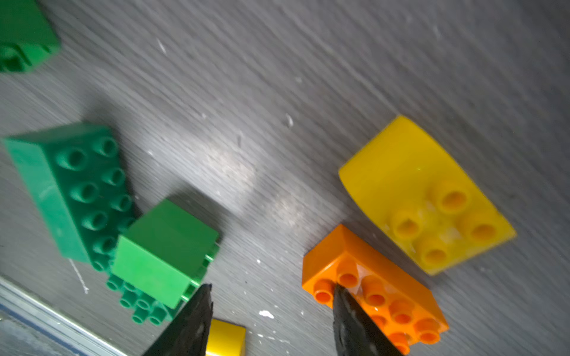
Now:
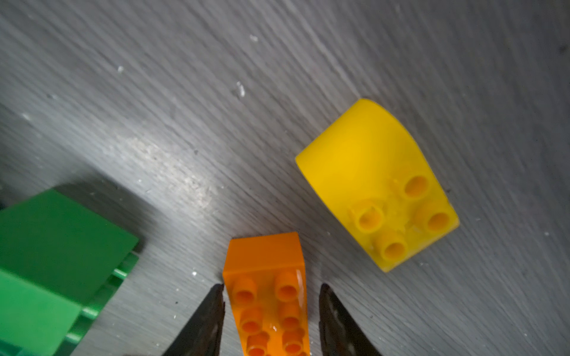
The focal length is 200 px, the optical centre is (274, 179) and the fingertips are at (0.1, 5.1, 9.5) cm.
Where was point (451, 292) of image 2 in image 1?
[525, 302]
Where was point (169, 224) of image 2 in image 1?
[239, 223]
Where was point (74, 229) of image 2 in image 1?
[180, 226]
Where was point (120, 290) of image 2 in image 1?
[208, 269]
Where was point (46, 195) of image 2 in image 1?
[162, 203]
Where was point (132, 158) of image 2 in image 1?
[213, 176]
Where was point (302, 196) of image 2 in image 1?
[346, 202]
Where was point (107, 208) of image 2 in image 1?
[198, 211]
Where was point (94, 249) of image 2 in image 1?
[193, 240]
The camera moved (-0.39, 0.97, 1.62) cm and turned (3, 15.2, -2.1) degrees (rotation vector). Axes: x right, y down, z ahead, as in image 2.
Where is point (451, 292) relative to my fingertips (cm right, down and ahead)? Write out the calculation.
Match in image 1: (525, 302)
Lens distortion: small
With the camera's turn undone = (525, 302) rotated by (-3, -15.2, 2.1) degrees = (422, 293)
Disparity in x = 422 - 451 = -29 px
Pixels from centre = 422 - 274 = 148 px
Depth = (focal length × move right - pixels from centre × move ahead) / disparity = (200 × (-0.39) - 148 × 1.62) / (-29) = (-78 - 239.76) / (-29) = -317.76 / (-29) = 11.0 cm
Right of the camera ≈ 9.8 cm
Down from the camera ≈ 5.8 cm
From the fingertips = (right, down, depth) - fingertips = (9.8, 5.8, 11.0) - (0.1, 5.1, 9.5) = (9.7, 0.7, 1.5) cm
Would closing now pinch that exact spot? no
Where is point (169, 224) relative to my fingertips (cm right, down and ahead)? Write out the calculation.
Match in image 1: (239, 223)
Lens distortion: small
With the camera's turn undone = (239, 223) rotated by (-3, -15.2, 2.1) degrees = (177, 236)
Disparity in y = 236 - 224 = 12 px
Pixels from centre = 236 - 179 = 57 px
Depth = (focal length × move down - pixels from centre × move ahead) / disparity = (200 × 0.97 - 57 × 1.62) / 12 = (194 - 92.34) / 12 = 101.66 / 12 = 8.5 cm
Right of the camera = (x - centre x) × depth / focal length = (169 - 274) × 8.5 / 200 = -4.5 cm
Down from the camera = (y - centre y) × depth / focal length = (224 - 179) × 8.5 / 200 = 1.9 cm
From the fingertips = (right, down, depth) - fingertips = (-4.5, 1.9, 8.5) - (0.1, 5.1, 9.5) = (-4.6, -3.2, -1.0) cm
Would closing now pinch that exact spot? no
